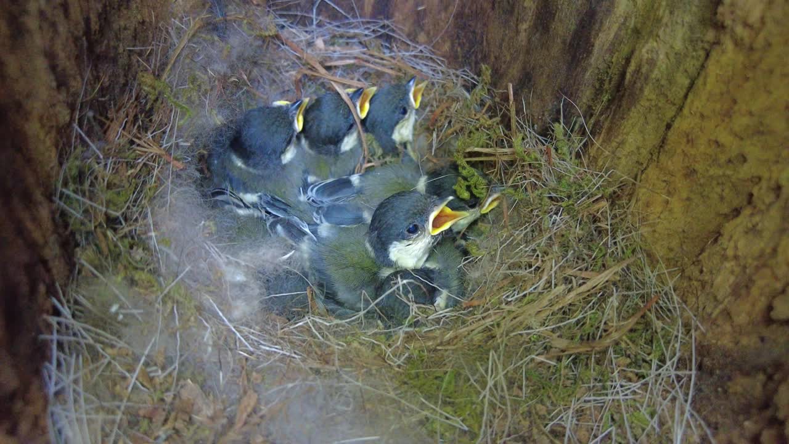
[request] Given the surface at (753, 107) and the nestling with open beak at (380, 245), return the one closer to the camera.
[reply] surface at (753, 107)
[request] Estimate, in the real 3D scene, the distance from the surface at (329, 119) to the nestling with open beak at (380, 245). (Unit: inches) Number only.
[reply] 2.4
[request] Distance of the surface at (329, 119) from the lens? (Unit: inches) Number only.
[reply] 9.7
